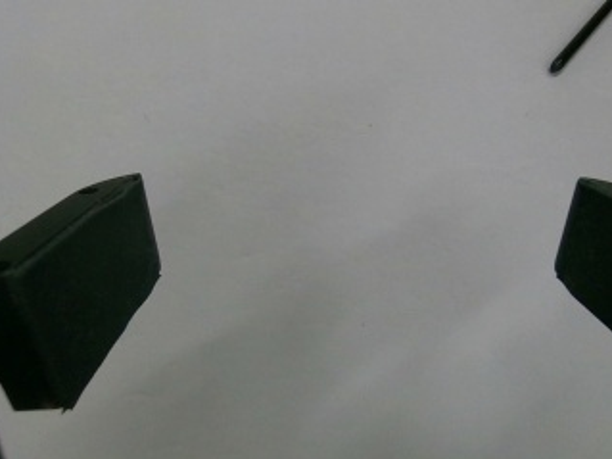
Which has the larger distance to the camera, point (288, 264) or point (298, 52)? Return JSON.
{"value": "point (298, 52)"}

Which has the larger distance to the camera, point (555, 365) or point (31, 194)? Return JSON.
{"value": "point (31, 194)"}

At what distance from the camera does point (304, 194) appear, in centimeters? Return JSON.
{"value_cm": 16.4}

Please report the distance between the lens and point (225, 314). Answer in centimeters. Return JSON.
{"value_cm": 14.5}

Depth estimate for point (173, 315), please. Answer in centimeters. Return JSON.
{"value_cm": 14.4}

In the actual world, point (304, 194) is how far from point (31, 194), in centimeters? Return JSON.
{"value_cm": 10.2}

What's the length of the vector from point (555, 365) to point (173, 315), in centimeters? Return JSON.
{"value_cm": 13.2}

